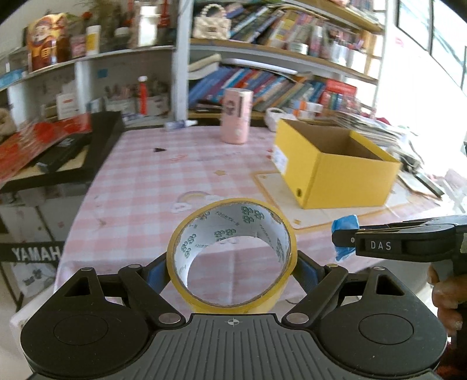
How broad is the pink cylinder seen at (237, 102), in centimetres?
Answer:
8.5
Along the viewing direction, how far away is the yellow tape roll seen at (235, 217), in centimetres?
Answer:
15.7
